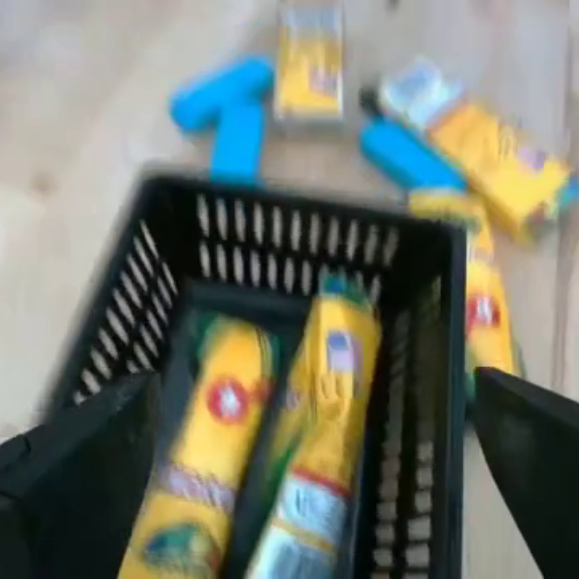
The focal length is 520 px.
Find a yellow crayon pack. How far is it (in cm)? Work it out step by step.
Pixel: (526, 185)
Edge pixels: (405, 71), (557, 217)
Span in the image = √((557 − 405)² + (217 − 71)²) = 211 px
Physical span ≈ 10.7 cm
Depth = focal length × physical span ÷ span in the image = 520 × 10.7 ÷ 211 = 26.4 cm
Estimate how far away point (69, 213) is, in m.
0.245
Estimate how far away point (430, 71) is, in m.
0.272
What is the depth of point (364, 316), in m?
0.191
